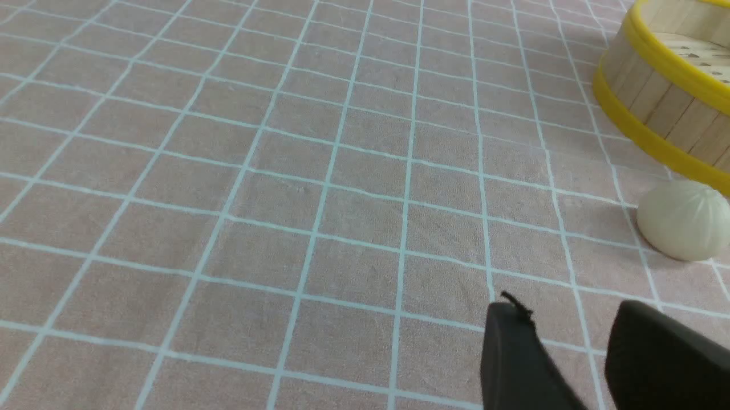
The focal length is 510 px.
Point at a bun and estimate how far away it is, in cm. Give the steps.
Location: (684, 220)
Opposite edges: (682, 179), (682, 259)
Apparent span = 259 - 179 = 80 px
Actual span ≈ 4.8 cm
Depth = focal length * actual span / apparent span = 510 * 4.8 / 80 = 30.6 cm
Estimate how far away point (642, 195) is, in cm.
35.4
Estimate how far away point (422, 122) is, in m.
0.36
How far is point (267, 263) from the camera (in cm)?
24.9
